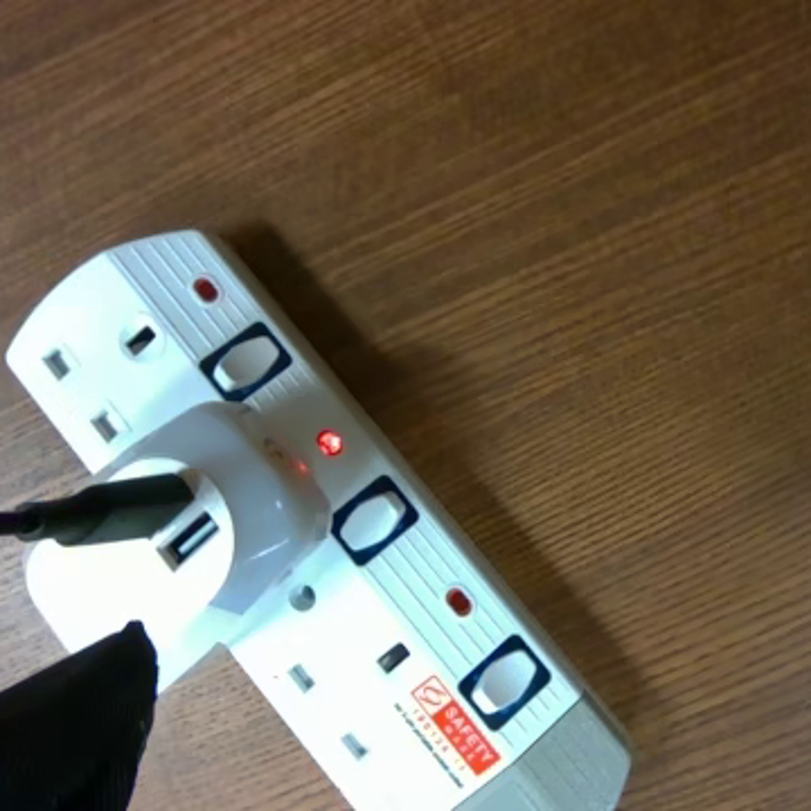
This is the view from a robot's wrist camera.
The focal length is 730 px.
Q1. what's the side-to-side gap from the fingers to the white adapter at (316, 571)
(Unit: millimeters) A rough figure will do.
A1. left: 50mm

Q2. What forward distance along the gripper's pointing direction separates the fingertips from the white adapter at (316, 571)? (Unit: millimeters) A rough figure will do.
A2. 83mm

